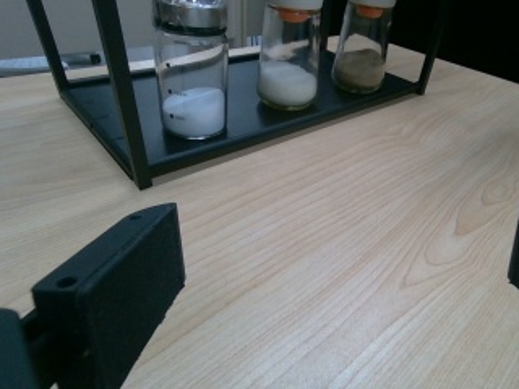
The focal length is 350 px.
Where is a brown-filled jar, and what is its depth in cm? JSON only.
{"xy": [360, 51], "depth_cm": 41.2}
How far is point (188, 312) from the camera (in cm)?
18.2
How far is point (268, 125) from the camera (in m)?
0.345
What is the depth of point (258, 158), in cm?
31.2
